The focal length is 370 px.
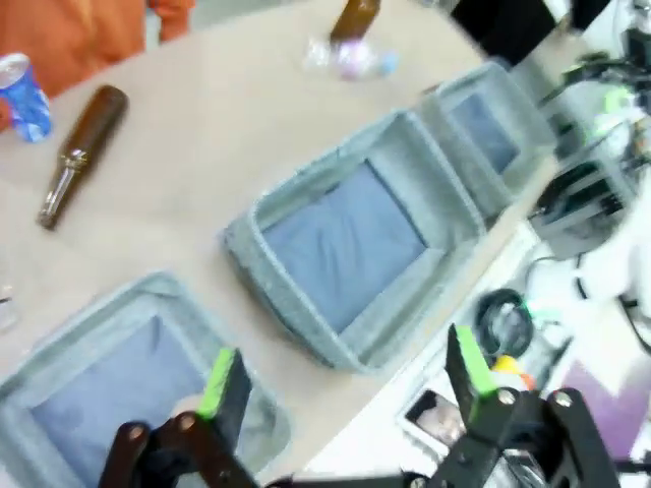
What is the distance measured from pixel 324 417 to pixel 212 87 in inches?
18.71

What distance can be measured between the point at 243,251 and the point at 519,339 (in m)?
0.645

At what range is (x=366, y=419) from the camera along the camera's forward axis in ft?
1.901

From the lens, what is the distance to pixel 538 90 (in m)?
1.557

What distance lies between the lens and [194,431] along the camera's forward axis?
0.091 metres

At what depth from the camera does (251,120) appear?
1.624 feet

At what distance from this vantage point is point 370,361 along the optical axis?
403 mm

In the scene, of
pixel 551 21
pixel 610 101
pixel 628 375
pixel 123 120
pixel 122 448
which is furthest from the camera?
pixel 610 101

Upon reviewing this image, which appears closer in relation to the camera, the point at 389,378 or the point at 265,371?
the point at 265,371

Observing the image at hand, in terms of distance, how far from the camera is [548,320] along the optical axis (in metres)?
0.727

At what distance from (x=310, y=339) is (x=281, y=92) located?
368mm

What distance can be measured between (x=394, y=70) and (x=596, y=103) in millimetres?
1463

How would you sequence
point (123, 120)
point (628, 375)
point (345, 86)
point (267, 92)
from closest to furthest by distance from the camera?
point (123, 120) < point (267, 92) < point (345, 86) < point (628, 375)

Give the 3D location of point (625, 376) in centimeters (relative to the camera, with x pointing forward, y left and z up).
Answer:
(70.1, -79.2, -33.6)

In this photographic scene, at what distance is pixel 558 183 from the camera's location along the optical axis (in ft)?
5.896

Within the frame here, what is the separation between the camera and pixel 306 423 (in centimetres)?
41.1

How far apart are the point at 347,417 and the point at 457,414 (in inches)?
10.06

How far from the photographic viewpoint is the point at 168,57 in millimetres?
474

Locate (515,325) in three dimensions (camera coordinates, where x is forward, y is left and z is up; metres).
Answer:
(0.726, -0.416, -0.168)

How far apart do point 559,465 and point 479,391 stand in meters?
0.034

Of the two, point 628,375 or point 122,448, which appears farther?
point 628,375

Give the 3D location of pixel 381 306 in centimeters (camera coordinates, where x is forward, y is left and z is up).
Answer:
(47.8, -7.4, -7.5)

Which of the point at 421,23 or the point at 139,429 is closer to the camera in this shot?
the point at 139,429
